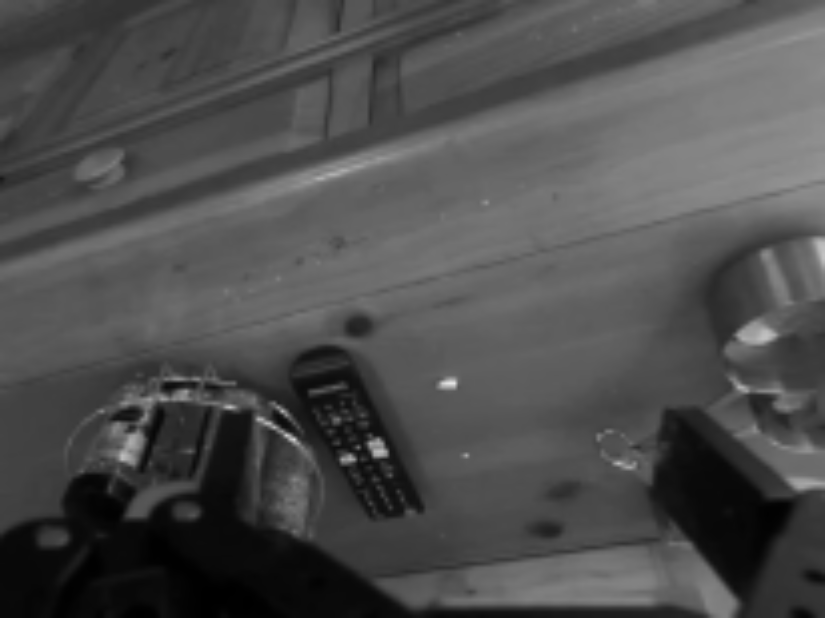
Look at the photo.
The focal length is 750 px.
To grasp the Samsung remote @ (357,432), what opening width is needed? Around 0.043m, I'd say.
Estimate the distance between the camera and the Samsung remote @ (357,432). Looks like 0.494m.
